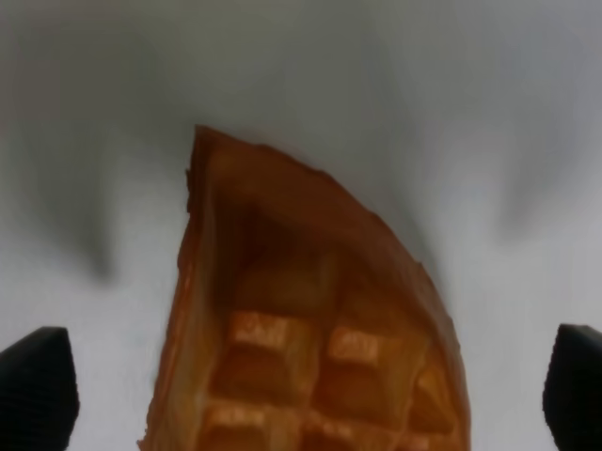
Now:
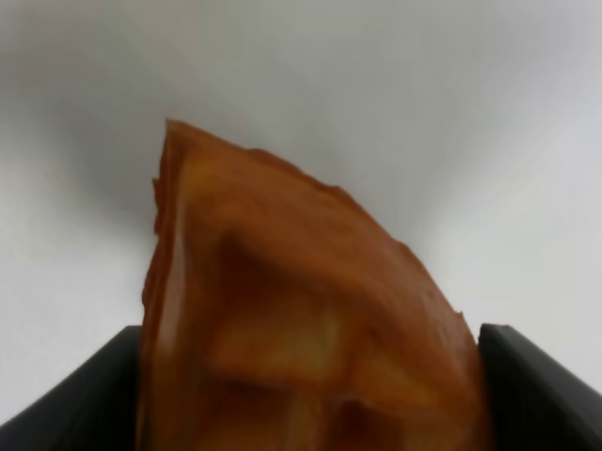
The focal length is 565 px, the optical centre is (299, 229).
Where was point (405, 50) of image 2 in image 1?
[502, 46]
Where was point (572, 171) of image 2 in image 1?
out of view
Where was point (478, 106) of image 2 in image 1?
[570, 116]
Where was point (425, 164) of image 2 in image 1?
[505, 172]
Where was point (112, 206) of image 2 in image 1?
[171, 182]
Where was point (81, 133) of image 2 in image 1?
[148, 102]
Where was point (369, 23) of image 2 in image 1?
[467, 14]
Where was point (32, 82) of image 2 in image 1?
[103, 40]
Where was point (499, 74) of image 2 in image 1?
[596, 84]
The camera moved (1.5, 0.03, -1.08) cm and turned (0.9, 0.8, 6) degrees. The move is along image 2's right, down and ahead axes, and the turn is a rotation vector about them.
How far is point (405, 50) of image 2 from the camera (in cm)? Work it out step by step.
Match in image 1: (502, 46)
Lens distortion: small
Corrected for the turn = (502, 46) rotated by (-0.9, -0.8, -6) degrees = (473, 37)
Disparity in x = 473 - 405 = 68 px
Pixels from centre = 473 - 299 = 174 px
Depth = (focal length · move right - pixels from centre · move ahead) / disparity = (565 · 1.5 - 174 · (-1.08)) / 68 = (847.5 - (-187.92)) / 68 = 1035.42 / 68 = 15.2 cm
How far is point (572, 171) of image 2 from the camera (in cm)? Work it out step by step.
Match in image 1: out of view, so can't triangulate
Estimated depth ≈ 18.0 cm
